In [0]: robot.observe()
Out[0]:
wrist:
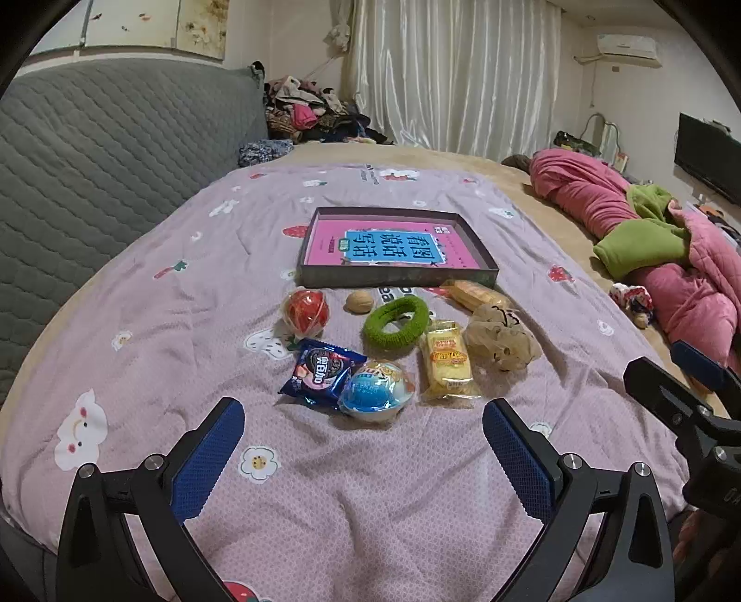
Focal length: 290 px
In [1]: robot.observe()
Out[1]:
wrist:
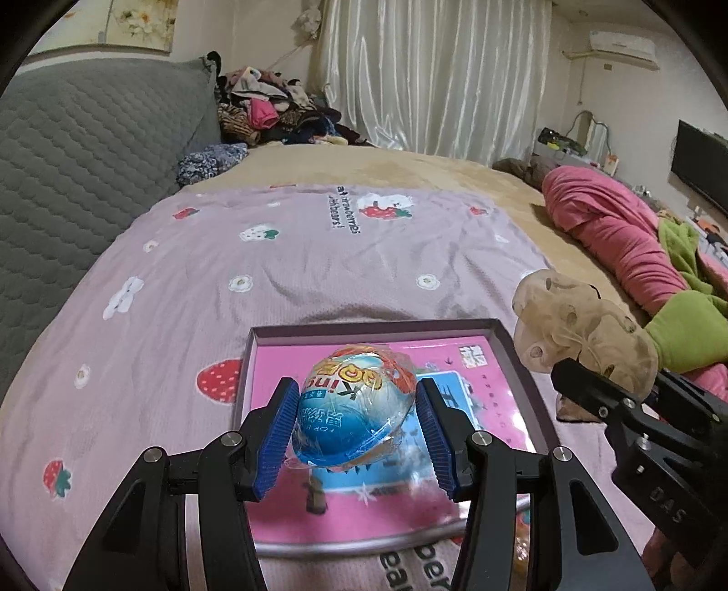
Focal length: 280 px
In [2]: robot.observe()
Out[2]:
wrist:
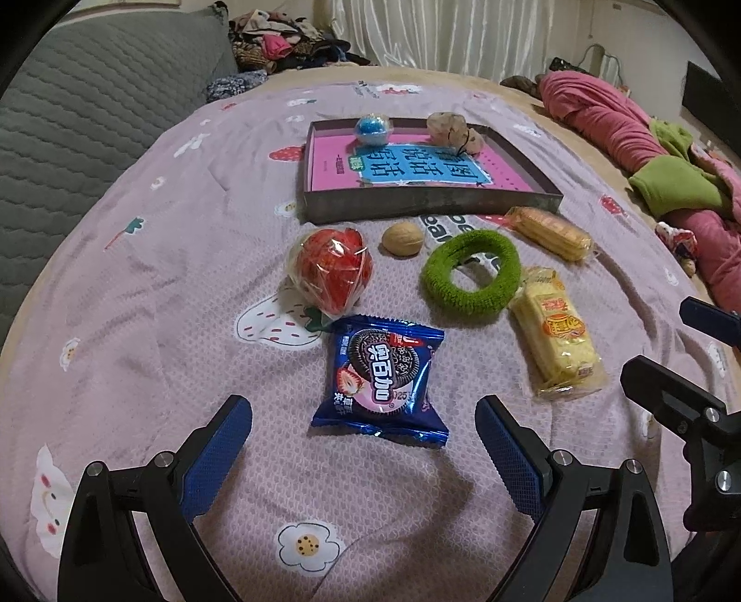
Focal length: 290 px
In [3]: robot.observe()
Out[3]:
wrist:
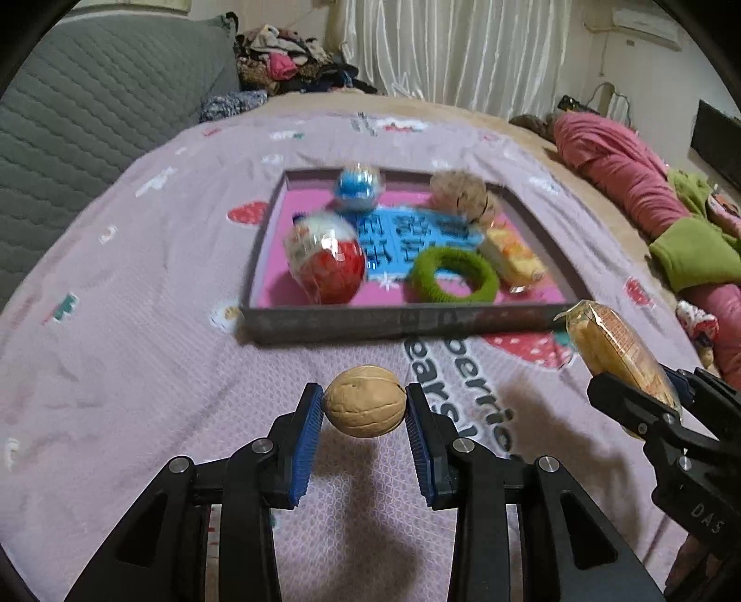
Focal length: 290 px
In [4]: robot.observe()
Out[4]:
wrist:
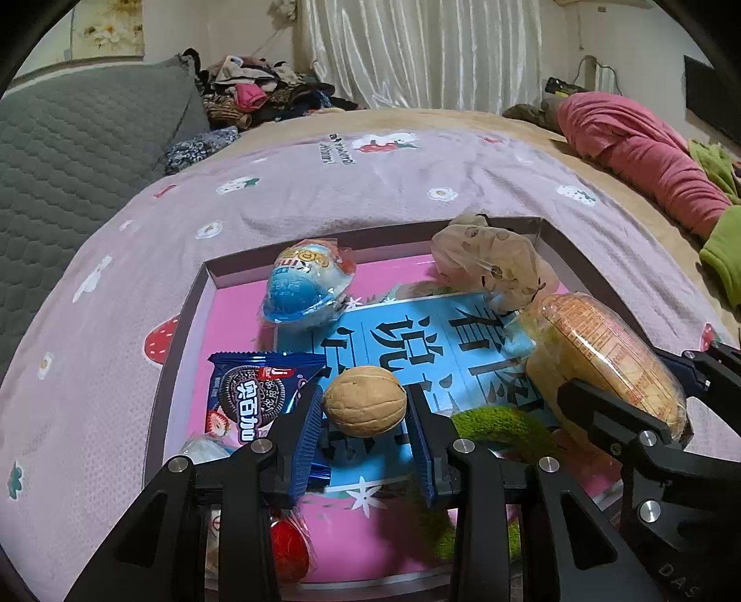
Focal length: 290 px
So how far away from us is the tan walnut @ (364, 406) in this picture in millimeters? 104 mm
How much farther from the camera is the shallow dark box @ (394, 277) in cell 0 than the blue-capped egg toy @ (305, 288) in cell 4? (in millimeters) 253 mm
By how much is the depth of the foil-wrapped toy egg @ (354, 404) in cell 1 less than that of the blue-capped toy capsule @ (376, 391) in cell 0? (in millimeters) 113 mm
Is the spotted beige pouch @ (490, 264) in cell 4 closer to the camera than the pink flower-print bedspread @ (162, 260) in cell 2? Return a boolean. true
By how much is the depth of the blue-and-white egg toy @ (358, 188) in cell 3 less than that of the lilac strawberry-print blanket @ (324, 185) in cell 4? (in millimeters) 66 mm
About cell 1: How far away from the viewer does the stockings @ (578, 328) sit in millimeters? 99 mm
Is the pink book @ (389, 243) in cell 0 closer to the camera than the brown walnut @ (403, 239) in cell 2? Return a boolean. false
